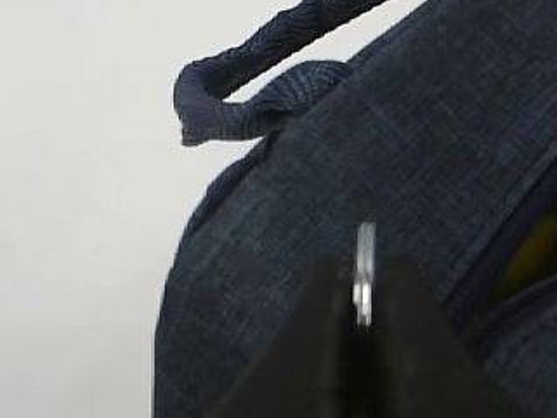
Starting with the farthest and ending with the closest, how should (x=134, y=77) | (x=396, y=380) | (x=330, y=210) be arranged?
(x=134, y=77) → (x=330, y=210) → (x=396, y=380)

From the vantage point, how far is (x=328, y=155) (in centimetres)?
15.1

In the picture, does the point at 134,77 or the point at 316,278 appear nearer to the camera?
the point at 316,278

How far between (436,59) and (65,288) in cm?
31.6

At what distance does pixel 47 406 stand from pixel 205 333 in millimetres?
269

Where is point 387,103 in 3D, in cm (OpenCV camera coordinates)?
(2.0, -2.0, 15.7)

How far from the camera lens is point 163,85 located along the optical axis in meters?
0.554

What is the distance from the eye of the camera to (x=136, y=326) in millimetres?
418

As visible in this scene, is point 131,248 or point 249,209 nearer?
point 249,209

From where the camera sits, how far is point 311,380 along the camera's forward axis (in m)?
0.088

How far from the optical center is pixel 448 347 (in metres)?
0.093

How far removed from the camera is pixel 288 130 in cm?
15.4

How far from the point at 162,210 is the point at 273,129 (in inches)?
12.59

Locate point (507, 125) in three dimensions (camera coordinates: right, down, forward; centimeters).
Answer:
(4.4, -1.6, 15.9)

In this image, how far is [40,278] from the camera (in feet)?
1.476

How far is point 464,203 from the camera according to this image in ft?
0.489

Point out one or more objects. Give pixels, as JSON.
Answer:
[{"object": "lemon", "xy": [545, 241]}]

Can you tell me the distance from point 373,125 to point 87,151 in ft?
1.265
